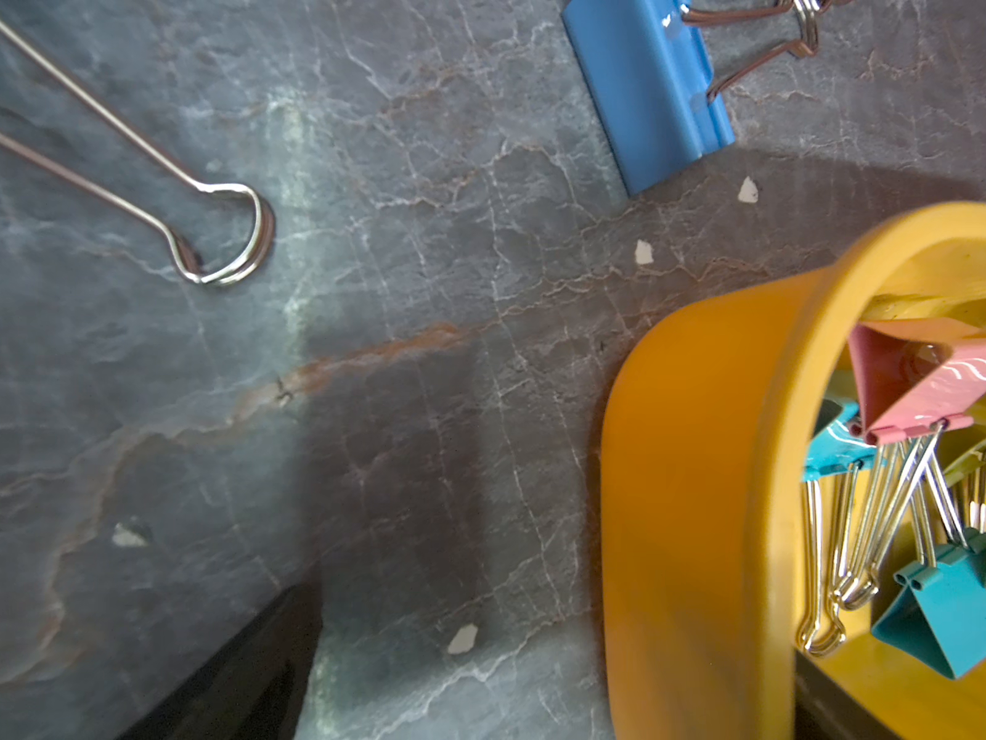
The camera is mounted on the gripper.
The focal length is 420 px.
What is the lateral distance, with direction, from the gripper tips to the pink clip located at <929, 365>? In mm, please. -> right: 111 millimeters
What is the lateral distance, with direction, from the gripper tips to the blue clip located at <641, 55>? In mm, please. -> right: 36 millimeters
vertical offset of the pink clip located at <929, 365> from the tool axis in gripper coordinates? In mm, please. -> up: 39 millimeters
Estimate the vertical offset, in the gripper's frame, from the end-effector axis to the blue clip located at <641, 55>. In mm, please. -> up: 107 millimeters
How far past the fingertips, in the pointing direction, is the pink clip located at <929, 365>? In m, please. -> 0.034 meters
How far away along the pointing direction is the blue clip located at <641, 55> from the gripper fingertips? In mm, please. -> 68 millimeters
